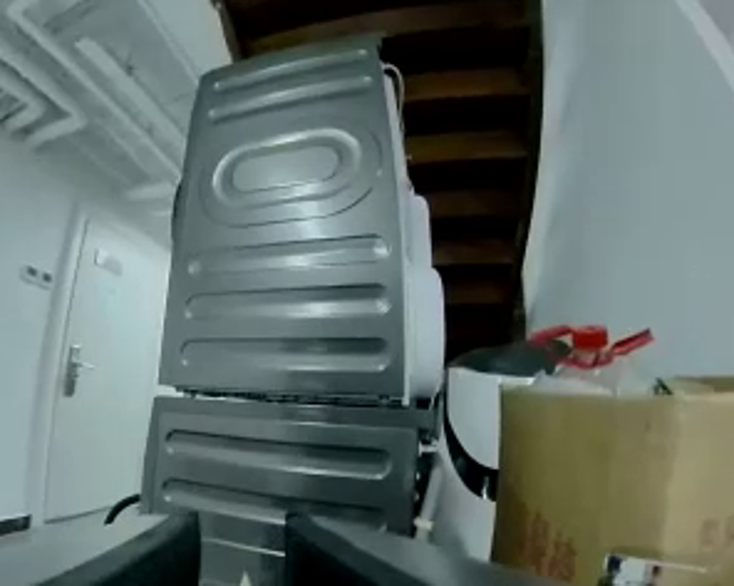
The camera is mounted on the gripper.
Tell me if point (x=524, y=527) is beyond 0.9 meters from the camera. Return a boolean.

False

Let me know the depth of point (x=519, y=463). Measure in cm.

66.9 centimeters

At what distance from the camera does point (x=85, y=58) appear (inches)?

47.6 inches

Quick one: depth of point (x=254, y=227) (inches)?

27.6 inches

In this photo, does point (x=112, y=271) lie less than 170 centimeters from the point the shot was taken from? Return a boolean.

False

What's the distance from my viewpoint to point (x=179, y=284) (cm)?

68.3 centimeters

